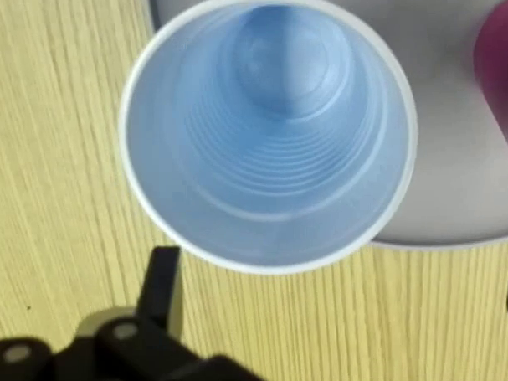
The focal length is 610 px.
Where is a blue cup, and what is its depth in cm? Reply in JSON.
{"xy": [269, 120], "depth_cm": 30.0}
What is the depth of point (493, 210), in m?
0.312
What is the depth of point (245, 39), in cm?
29.0
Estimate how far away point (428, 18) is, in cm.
27.9
